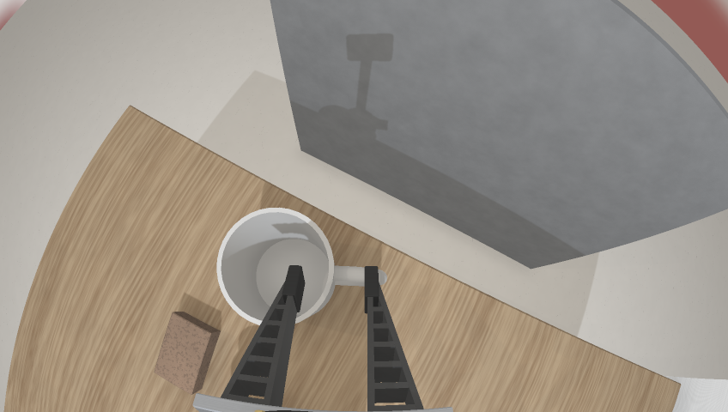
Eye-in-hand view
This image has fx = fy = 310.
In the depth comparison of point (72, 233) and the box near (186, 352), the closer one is the box near (186, 352).
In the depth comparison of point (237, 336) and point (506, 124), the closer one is point (237, 336).
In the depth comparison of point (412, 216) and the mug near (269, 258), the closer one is the mug near (269, 258).
